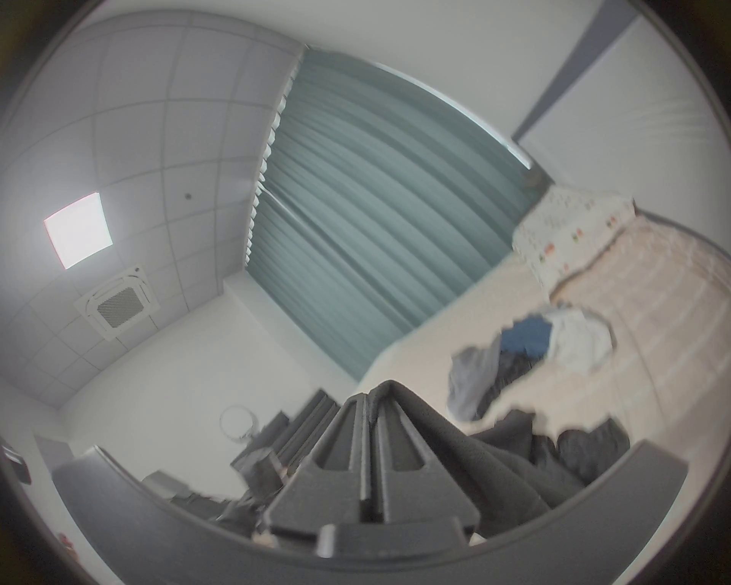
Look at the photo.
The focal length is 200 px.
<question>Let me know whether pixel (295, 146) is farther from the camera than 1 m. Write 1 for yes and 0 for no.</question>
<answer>1</answer>
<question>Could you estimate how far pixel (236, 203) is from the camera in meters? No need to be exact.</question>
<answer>The camera's distance to pixel (236, 203) comes out to 2.1 m.</answer>
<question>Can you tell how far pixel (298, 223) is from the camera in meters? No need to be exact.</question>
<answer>Measured from the camera, pixel (298, 223) is 2.2 m away.</answer>
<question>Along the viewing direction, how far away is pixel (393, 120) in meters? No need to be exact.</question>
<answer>The depth at pixel (393, 120) is 1.2 m.</answer>
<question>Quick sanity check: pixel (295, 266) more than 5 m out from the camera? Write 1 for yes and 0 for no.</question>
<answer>0</answer>
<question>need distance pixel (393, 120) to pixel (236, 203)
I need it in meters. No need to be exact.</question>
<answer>As the crow flies, pixel (393, 120) to pixel (236, 203) is 2.1 m.</answer>
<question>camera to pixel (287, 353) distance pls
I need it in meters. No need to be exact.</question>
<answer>Pixel (287, 353) is at a depth of 2.9 m.</answer>
